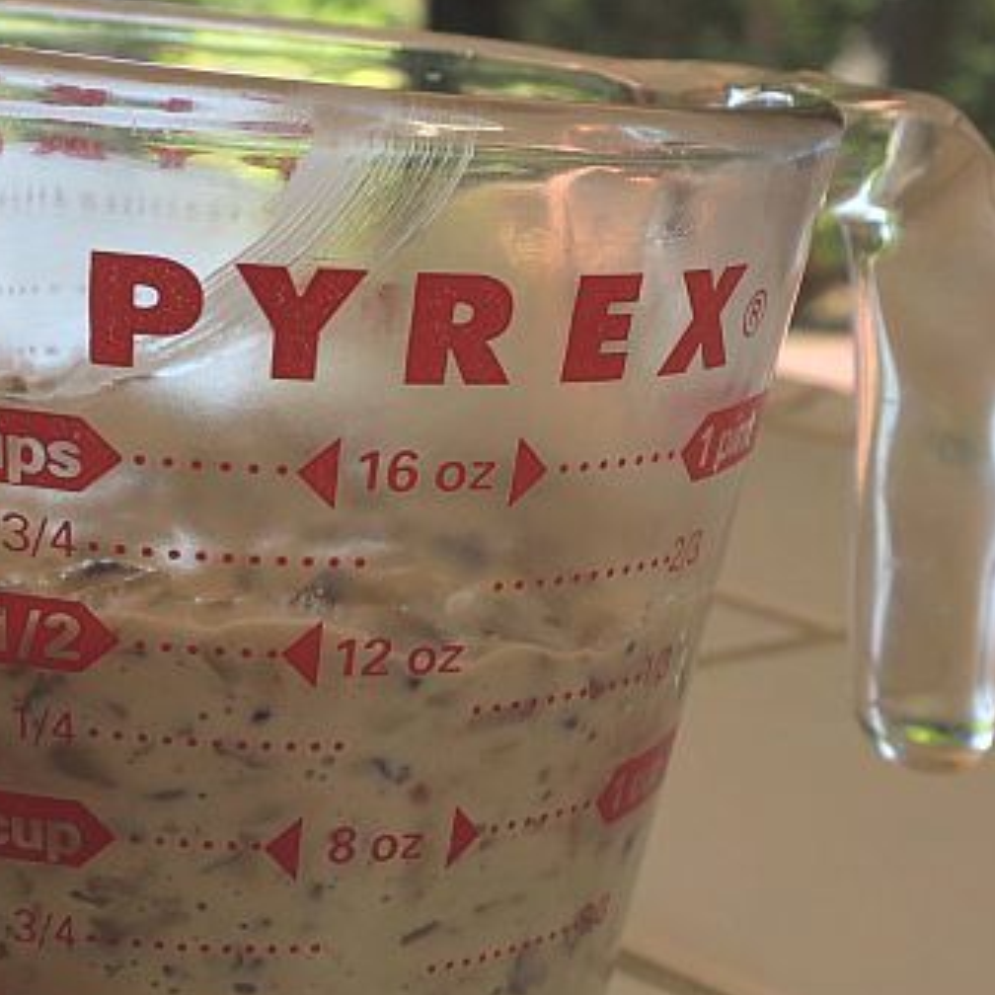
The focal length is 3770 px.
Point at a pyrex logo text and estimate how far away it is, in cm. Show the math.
Location: (433, 318)
Edge pixels: (90, 306), (747, 330)
Size in pixels = √((747 − 90)² + (330 − 306)²) = 657 px
True size ≈ 5.6 cm
Distance = focal length × true size ÷ size in pixels = 3770 × 5.6 ÷ 657 = 32.1 cm
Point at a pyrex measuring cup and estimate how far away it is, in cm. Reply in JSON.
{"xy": [226, 570], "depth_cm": 32.6}
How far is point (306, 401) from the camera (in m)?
0.323
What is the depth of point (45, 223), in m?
0.329
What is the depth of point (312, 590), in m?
0.327
